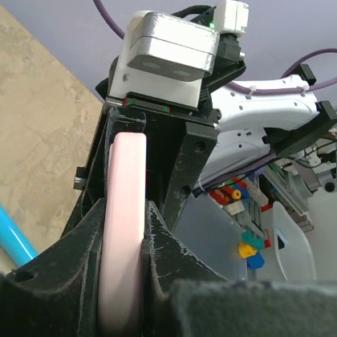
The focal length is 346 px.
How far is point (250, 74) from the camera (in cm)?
75.3
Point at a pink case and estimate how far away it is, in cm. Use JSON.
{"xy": [125, 193], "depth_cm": 11.0}
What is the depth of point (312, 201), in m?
2.967
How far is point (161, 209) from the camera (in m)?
0.222
